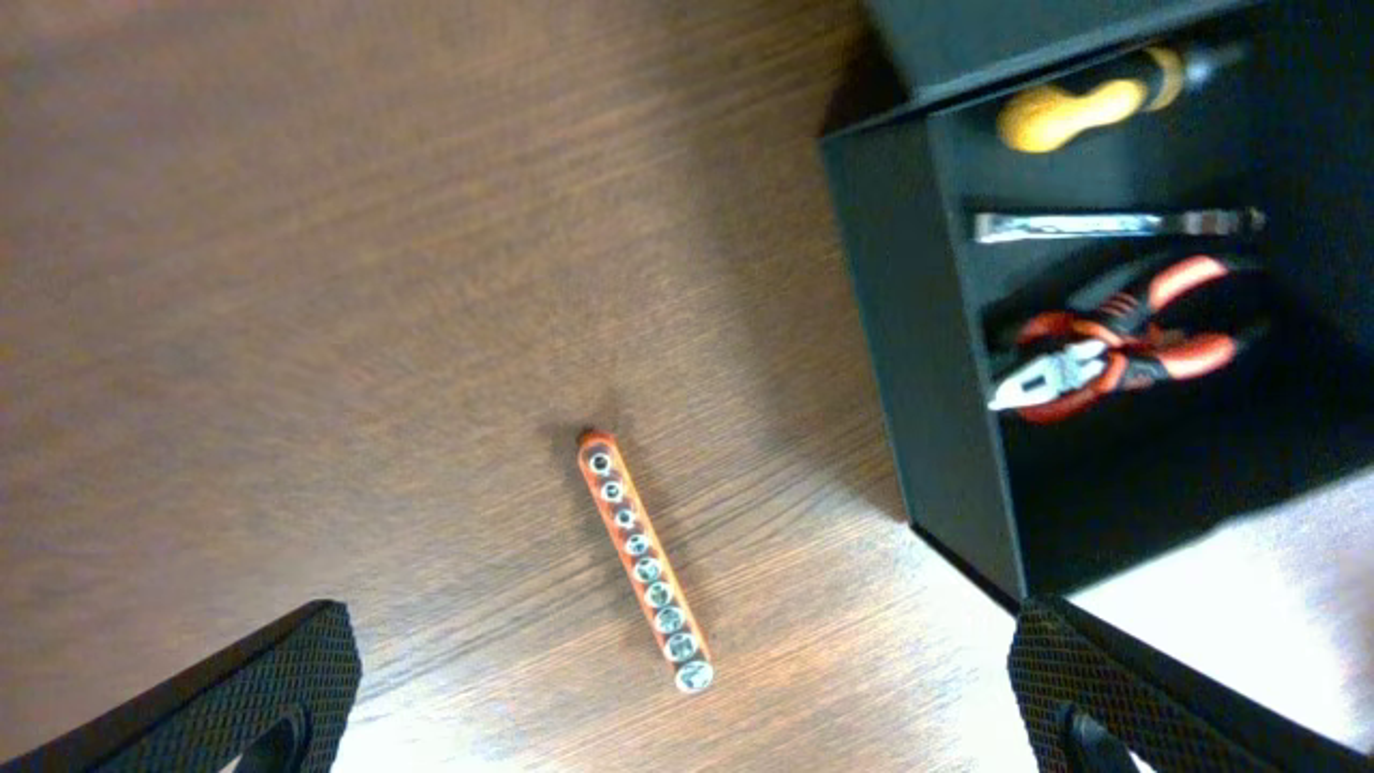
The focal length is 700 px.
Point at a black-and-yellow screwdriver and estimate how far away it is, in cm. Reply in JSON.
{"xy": [1132, 84], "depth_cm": 26.3}
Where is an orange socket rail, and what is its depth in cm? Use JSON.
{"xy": [679, 634], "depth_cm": 29.3}
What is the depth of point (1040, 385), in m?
0.293
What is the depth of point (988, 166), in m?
0.290
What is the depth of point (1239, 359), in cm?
33.8
